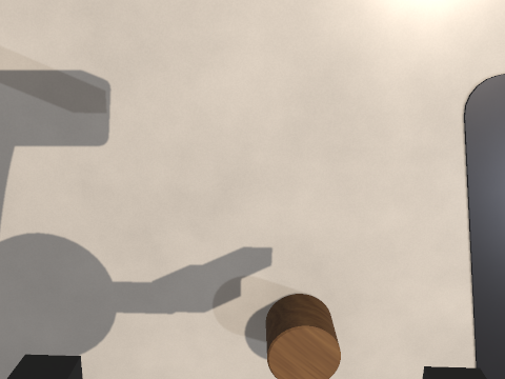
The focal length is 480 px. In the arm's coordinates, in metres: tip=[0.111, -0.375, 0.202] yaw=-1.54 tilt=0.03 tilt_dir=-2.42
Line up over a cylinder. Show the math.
Cylinder: at (301, 339)
Spot straight below the gripper: (252, 205)
Gap right in the picture ~ 0.024 m
Gap up in the picture ~ -0.056 m
Picture right, in the arm's axes = (cos(yaw), sin(yaw)) = (cos(-1.54), sin(-1.54)) = (0.031, -1.000)
Picture up, in the arm's axes = (-sin(yaw), cos(yaw)) = (1.000, 0.031)
Move = gap right * picture right + gap up * picture up = 0.024 * (0.031, -1.000) + (-0.056) * (1.000, 0.031) = (-0.055, -0.026) m
Goal = tip + move = (0.111, -0.375) + (-0.055, -0.026) = (0.056, -0.401) m
Distance to move = sqrt((-0.055)**2 + (-0.026)**2) = 0.061 m
Lined up before the move (within 0.02 m)? 0.061 >= 0.02, so no
